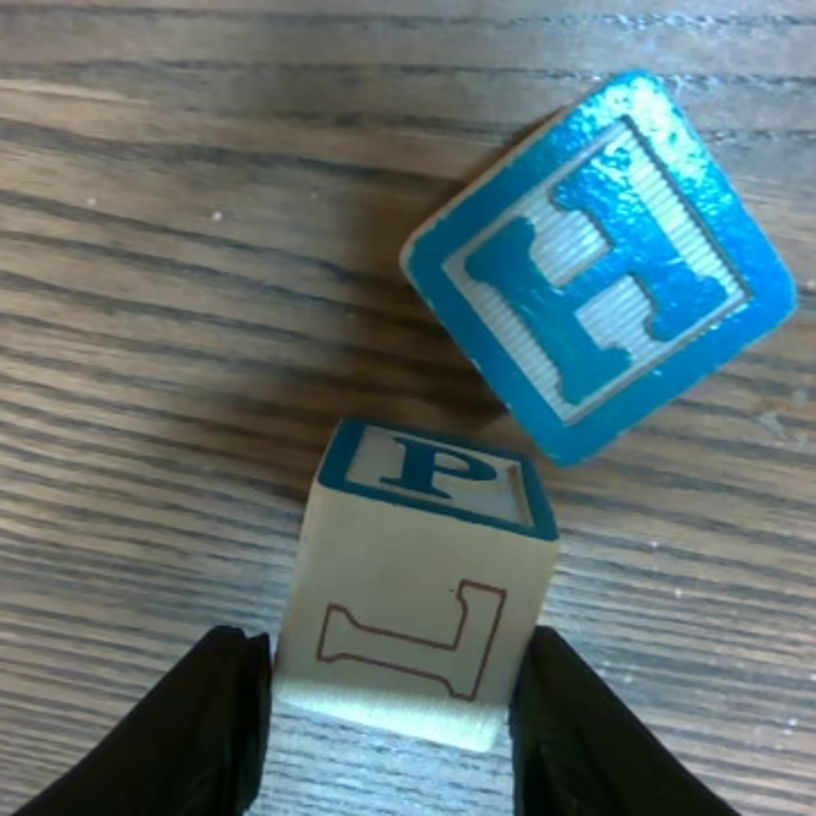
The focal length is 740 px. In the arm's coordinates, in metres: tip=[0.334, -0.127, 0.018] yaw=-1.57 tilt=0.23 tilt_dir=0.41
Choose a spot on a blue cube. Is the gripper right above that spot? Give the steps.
Blue cube: at (597, 270)
Going straight down, the gripper lands at: (358, 670)
Offset right in the image ≈ 0.024 m
Offset up in the image ≈ 0.052 m
Image right, in the arm's axes = (cos(yaw), sin(yaw)) = (cos(-1.57), sin(-1.57)) = (0.001, -1.000)
Image up, in the arm's axes = (-sin(yaw), cos(yaw)) = (1.000, 0.001)
Move = offset right * image right + offset up * image up = 0.024 * (0.001, -1.000) + 0.052 * (1.000, 0.001) = (0.052, -0.024) m
Goal = tip + move = (0.334, -0.127) + (0.052, -0.024) = (0.386, -0.151) m
Length of the move = sqrt(0.052^2 + (-0.024)^2) = 0.057 m
Lined up (within 0.02 m)? 0.057 >= 0.02, so no
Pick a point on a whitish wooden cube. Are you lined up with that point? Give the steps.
Whitish wooden cube: at (431, 536)
Going straight down, the gripper lands at: (358, 670)
Offset right in the image ≈ 0.008 m
Offset up in the image ≈ 0.022 m
Image right, in the arm's axes = (cos(yaw), sin(yaw)) = (cos(-1.57), sin(-1.57)) = (0.001, -1.000)
Image up, in the arm's axes = (-sin(yaw), cos(yaw)) = (1.000, 0.001)
Move = offset right * image right + offset up * image up = 0.008 * (0.001, -1.000) + 0.022 * (1.000, 0.001) = (0.022, -0.008) m
Goal = tip + move = (0.334, -0.127) + (0.022, -0.008) = (0.356, -0.135) m
Length of the move = sqrt(0.022^2 + (-0.008)^2) = 0.023 m
Lined up (within 0.02 m)? 0.023 >= 0.02, so no
